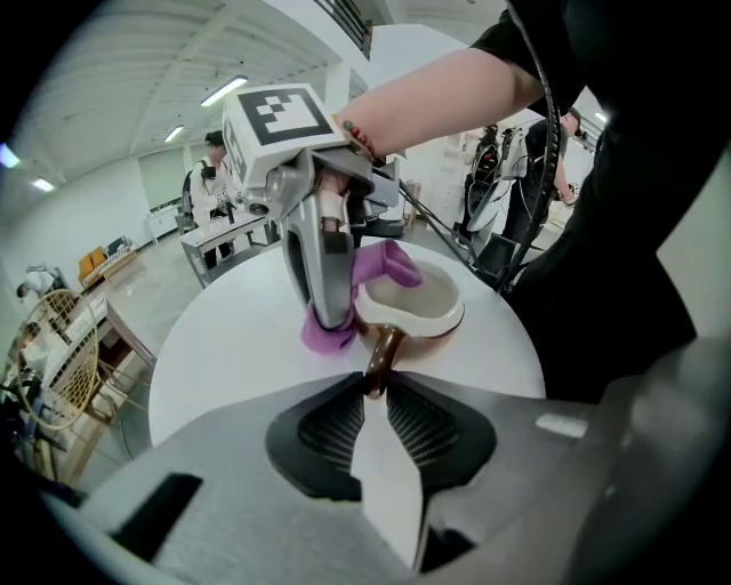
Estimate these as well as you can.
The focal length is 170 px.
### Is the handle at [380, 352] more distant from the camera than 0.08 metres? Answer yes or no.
yes

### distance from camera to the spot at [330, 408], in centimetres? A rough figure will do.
Measured from the camera, the spot at [330, 408] is 7 centimetres away.

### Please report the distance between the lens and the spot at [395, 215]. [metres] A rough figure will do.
The camera is separated from the spot at [395, 215] by 2.01 metres.

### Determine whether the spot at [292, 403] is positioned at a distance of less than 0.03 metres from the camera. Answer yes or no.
no

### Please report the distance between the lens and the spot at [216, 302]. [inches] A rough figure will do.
The spot at [216, 302] appears at a camera distance of 8 inches.

